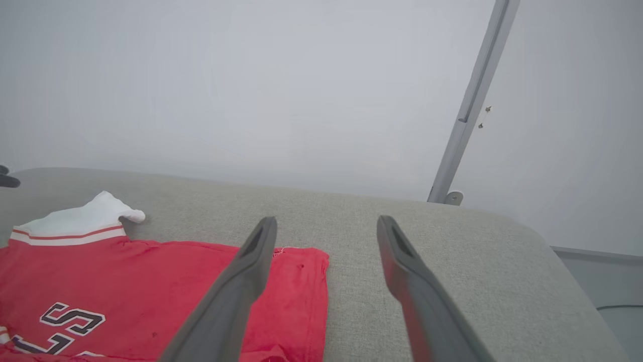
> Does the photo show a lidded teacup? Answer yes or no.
no
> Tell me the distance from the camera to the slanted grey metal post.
56.3 centimeters
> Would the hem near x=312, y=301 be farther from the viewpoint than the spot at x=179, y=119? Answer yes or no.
no
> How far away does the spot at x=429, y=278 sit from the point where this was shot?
7.3 centimeters
